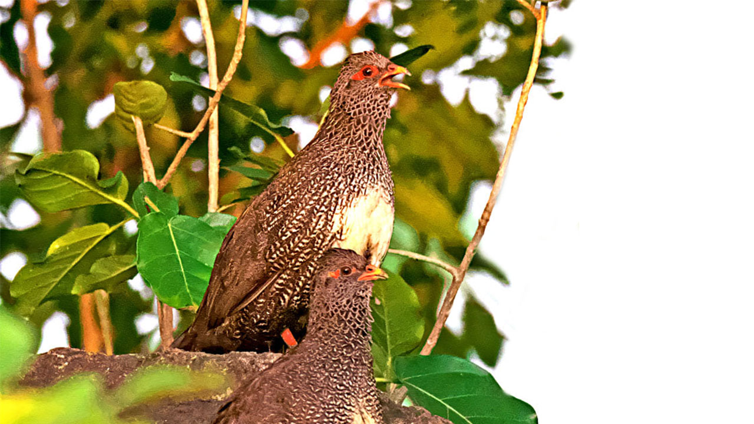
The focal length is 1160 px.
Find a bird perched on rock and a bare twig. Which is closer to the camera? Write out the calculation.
Bird perched on rock: at (304, 219), depth: about 73.1 cm
Bare twig: at (151, 178), depth: about 91.9 cm
Depths: 73.1 < 91.9
Closer to the camera: bird perched on rock
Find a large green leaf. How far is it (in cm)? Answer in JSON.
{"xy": [238, 107], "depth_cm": 88.3}
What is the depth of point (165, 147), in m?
1.076
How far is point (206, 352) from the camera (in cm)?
77.3
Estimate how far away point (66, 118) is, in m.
1.083
